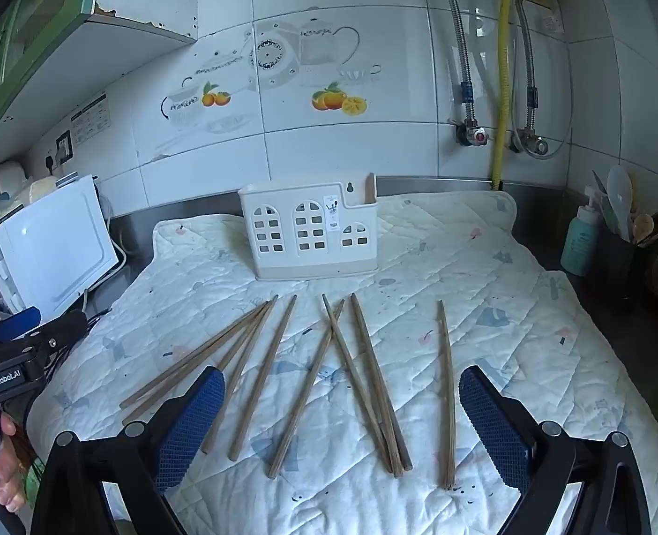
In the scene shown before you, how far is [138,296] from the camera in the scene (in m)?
0.444

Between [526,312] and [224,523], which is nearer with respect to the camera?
[224,523]

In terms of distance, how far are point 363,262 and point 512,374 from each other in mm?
264

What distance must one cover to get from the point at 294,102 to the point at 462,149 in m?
0.334

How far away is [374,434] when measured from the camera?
0.667 ft

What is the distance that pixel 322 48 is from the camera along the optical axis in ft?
1.388

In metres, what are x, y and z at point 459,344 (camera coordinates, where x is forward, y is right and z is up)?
(0.281, 0.141, -0.082)

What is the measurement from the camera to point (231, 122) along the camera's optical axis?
505 millimetres

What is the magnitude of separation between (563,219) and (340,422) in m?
0.619

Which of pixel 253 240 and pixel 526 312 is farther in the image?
pixel 253 240

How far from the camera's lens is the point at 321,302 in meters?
0.381

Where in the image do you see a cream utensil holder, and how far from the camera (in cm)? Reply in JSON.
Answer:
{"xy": [310, 229], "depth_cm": 40.2}

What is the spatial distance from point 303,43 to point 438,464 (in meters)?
0.637

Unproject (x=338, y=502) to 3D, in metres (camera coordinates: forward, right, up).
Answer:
(0.153, 0.005, -0.165)

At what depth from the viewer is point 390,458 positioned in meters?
0.177

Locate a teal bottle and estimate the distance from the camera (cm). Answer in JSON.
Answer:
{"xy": [581, 236], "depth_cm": 35.4}

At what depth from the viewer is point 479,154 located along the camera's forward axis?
1.599ft

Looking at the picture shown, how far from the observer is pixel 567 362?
22.2cm

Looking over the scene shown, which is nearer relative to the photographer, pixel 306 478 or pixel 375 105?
pixel 306 478

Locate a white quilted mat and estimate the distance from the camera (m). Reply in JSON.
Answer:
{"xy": [504, 307], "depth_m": 0.320}
